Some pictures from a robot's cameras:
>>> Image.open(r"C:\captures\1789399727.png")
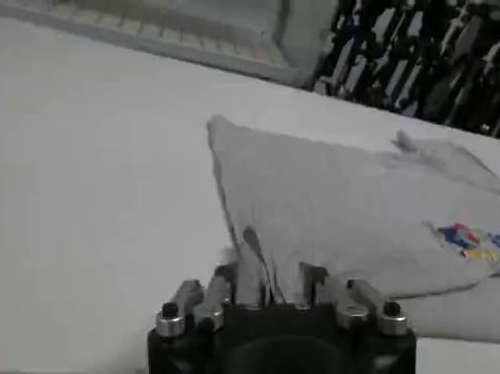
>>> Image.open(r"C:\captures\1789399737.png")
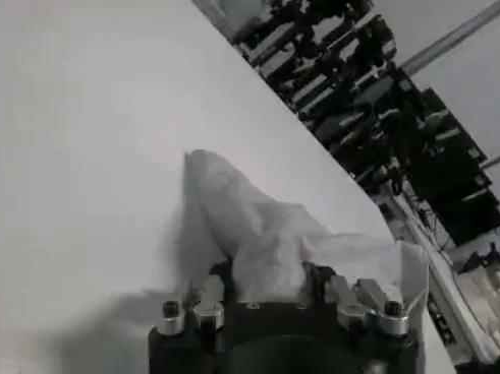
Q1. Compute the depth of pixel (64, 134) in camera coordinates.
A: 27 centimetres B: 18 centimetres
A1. B: 18 centimetres

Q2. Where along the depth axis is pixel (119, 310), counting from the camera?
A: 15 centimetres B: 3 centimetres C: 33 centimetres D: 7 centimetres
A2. A: 15 centimetres

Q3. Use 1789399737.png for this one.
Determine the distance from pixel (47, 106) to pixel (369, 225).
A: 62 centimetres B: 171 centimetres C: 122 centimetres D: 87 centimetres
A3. A: 62 centimetres

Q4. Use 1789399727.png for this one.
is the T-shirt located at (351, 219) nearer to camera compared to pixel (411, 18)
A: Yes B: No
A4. A: Yes

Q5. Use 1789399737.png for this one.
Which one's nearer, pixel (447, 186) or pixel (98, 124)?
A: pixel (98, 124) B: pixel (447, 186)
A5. A: pixel (98, 124)

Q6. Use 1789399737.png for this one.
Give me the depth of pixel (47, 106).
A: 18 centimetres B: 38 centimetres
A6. A: 18 centimetres

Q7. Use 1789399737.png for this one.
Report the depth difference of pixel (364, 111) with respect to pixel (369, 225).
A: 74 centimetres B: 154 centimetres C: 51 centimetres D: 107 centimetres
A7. A: 74 centimetres

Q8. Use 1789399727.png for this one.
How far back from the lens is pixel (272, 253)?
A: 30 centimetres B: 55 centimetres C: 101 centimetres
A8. A: 30 centimetres

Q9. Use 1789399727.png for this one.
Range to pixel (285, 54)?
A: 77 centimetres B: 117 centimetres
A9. B: 117 centimetres

